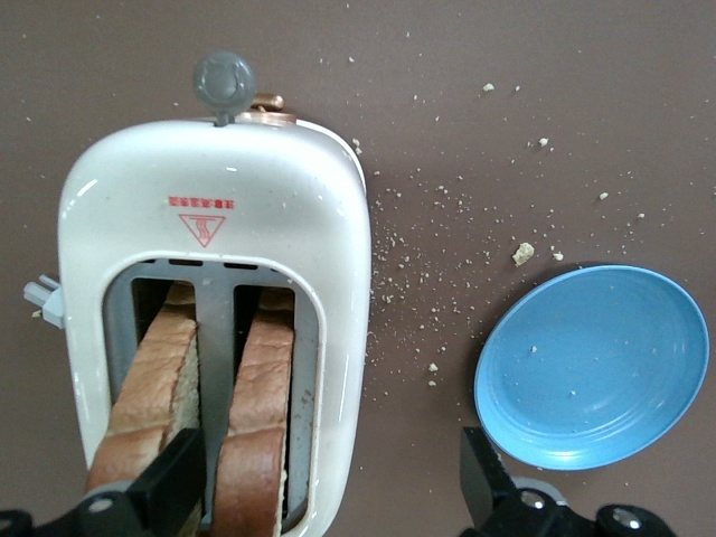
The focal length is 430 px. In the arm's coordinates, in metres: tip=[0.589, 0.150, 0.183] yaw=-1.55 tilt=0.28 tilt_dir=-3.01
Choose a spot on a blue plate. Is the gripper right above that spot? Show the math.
Blue plate: pixel (593, 364)
Spot straight below the gripper: (336, 390)
Error right in the image ~ 0.220 m
Error up in the image ~ -0.099 m (measured parallel to the ground, though from here the point appears above the landing spot)
Image right, in the arm's axes = (cos(yaw), sin(yaw)) = (cos(-1.55), sin(-1.55)) = (0.021, -1.000)
Image up, in the arm's axes = (-sin(yaw), cos(yaw)) = (1.000, 0.021)
Move = error right * image right + error up * image up = 0.220 * (0.021, -1.000) + (-0.099) * (1.000, 0.021) = (-0.094, -0.222) m
Target = tip + move = (0.589, 0.150) + (-0.094, -0.222) = (0.495, -0.072) m
Length of the move = sqrt((-0.094)**2 + (-0.222)**2) = 0.241 m
Lined up (within 0.02 m)? 0.241 >= 0.02, so no
